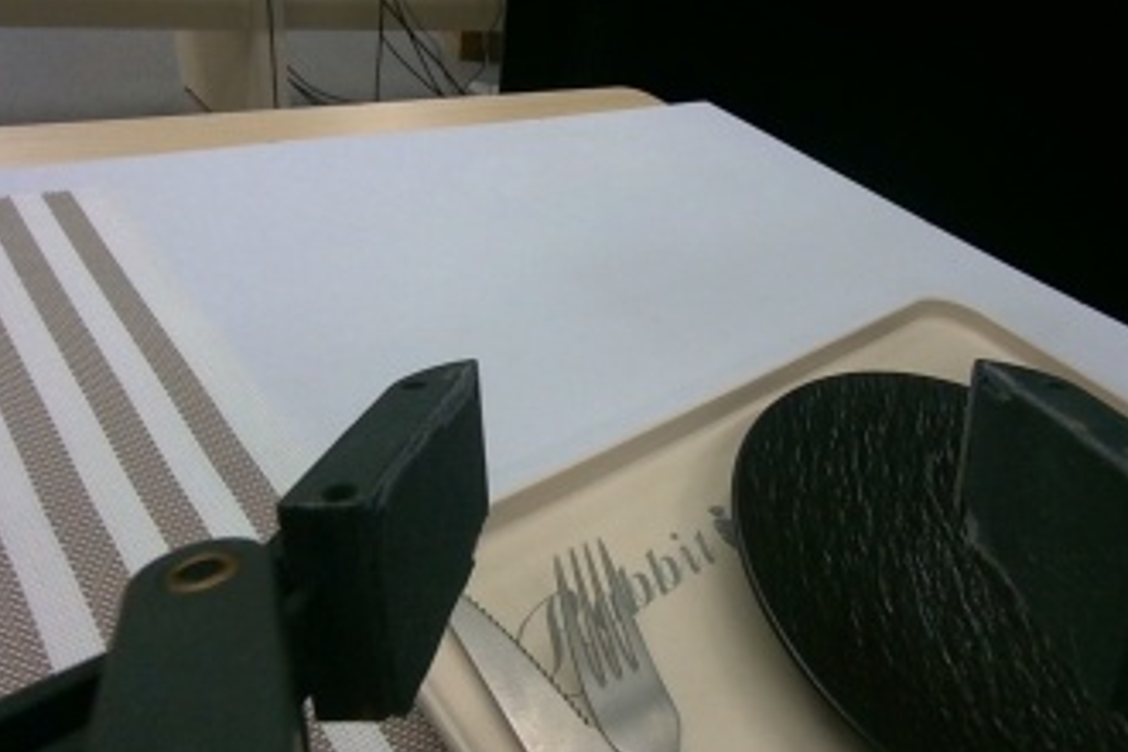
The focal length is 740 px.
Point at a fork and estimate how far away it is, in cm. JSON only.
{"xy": [630, 702], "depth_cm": 22.0}
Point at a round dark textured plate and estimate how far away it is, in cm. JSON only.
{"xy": [910, 637], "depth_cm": 24.9}
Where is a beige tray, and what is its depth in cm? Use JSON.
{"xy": [640, 500], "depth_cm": 28.4}
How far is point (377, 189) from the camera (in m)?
0.436
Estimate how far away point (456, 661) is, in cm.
21.7
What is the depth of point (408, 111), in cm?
57.3
